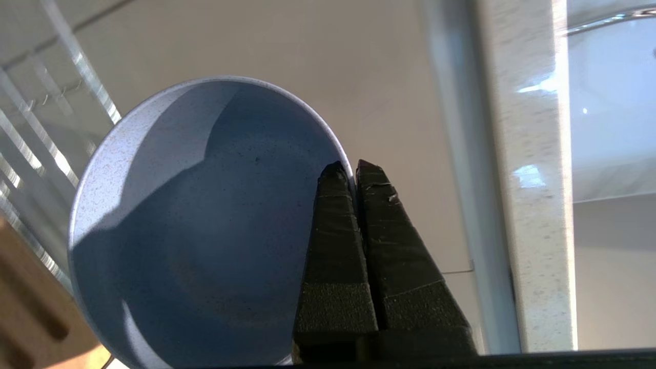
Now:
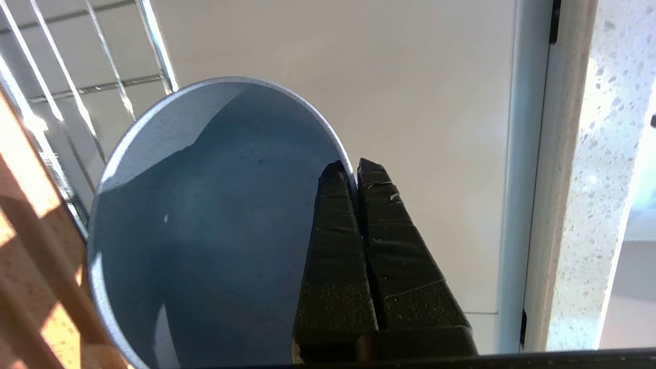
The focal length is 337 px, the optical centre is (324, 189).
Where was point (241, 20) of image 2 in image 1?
[146, 20]
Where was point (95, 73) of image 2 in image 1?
[42, 94]
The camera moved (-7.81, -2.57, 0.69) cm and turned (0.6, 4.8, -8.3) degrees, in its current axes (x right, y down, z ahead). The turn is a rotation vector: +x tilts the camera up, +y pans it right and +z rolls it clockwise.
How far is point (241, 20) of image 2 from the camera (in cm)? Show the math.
In image 1: (146, 20)
Lens distortion: small
With the camera's turn undone = (146, 20) rotated by (-0.6, -4.8, 8.3) degrees = (137, -10)
Disparity in x = 137 - 241 = -104 px
Pixels from centre = 137 - 324 = -187 px
Depth = (focal length * move right - pixels from centre * move ahead) / disparity = (337 * (-7.81) - (-187) * 0.69) / (-104) = (-2631.97 - (-129.03)) / (-104) = -2502.94 / (-104) = 24.1 cm
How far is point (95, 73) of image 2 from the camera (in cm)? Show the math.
In image 1: (42, 94)
Lens distortion: small
With the camera's turn undone = (42, 94) rotated by (-0.6, -4.8, 8.3) degrees = (10, 46)
Disparity in x = 10 - 95 = -85 px
Pixels from centre = 10 - 324 = -314 px
Depth = (focal length * move right - pixels from centre * move ahead) / disparity = (337 * (-7.81) - (-314) * 0.69) / (-85) = (-2631.97 - (-216.66)) / (-85) = -2415.31 / (-85) = 28.4 cm
